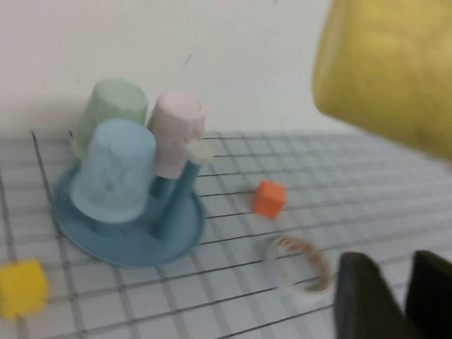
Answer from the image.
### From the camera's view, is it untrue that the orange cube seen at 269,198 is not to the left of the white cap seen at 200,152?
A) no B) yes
A

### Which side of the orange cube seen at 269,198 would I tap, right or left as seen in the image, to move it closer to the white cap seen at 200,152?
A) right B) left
A

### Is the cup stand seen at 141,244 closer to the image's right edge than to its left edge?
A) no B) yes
A

